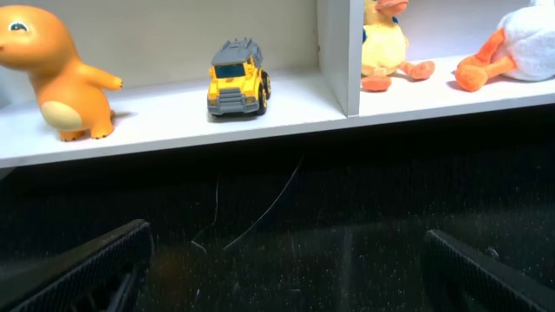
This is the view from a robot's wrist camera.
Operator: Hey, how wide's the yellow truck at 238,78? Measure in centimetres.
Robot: ~7.2 centimetres.
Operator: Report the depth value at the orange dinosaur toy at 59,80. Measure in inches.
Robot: ~11.4 inches.
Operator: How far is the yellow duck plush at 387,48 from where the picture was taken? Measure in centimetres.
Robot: ~33.2 centimetres.
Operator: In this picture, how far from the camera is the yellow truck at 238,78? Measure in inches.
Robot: ~12.3 inches.
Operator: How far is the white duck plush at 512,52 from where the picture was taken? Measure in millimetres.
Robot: ~291 millimetres.
